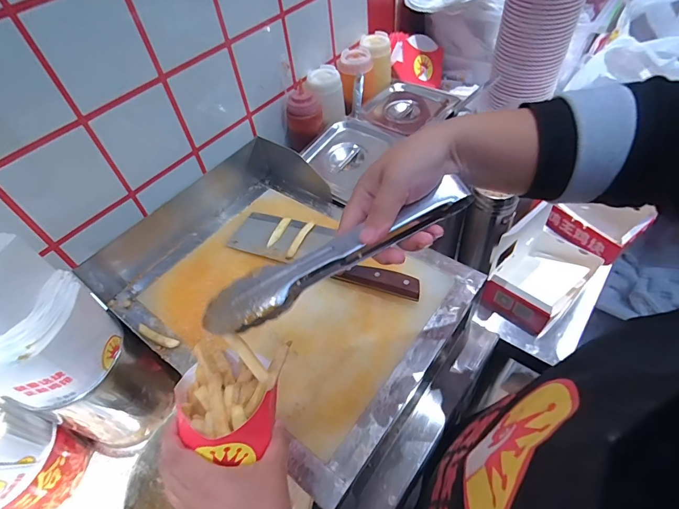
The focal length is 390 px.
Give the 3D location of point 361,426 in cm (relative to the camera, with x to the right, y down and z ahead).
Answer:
(2.4, 18.2, 41.0)

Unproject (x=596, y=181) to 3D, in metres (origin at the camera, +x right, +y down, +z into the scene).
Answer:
(0.210, -0.059, 0.317)

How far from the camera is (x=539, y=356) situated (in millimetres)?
569

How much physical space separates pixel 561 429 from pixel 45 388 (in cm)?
46.0

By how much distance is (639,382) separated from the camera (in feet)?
0.661

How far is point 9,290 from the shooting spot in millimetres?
374

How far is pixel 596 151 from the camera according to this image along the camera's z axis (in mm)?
300

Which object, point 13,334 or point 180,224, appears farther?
point 180,224

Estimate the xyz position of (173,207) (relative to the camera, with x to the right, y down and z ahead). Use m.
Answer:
(-0.261, -0.074, 0.609)

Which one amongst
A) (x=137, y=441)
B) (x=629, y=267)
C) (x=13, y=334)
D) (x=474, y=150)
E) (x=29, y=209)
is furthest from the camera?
(x=629, y=267)

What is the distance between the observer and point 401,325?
0.480 meters

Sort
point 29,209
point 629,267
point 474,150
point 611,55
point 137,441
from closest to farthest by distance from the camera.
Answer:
point 474,150 < point 29,209 < point 137,441 < point 611,55 < point 629,267

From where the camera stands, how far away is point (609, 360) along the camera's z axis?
0.245 meters

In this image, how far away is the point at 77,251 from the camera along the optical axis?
533 mm

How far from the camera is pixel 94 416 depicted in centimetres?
47.0

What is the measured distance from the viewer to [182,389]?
1.122ft

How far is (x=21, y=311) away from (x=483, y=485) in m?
0.440

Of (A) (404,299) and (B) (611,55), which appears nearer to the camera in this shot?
(A) (404,299)

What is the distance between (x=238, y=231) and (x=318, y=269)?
1.100 feet

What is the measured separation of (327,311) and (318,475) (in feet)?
0.616

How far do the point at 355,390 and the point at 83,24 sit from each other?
63.2cm

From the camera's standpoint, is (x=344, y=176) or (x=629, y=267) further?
(x=629, y=267)

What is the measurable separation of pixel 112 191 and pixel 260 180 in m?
0.237
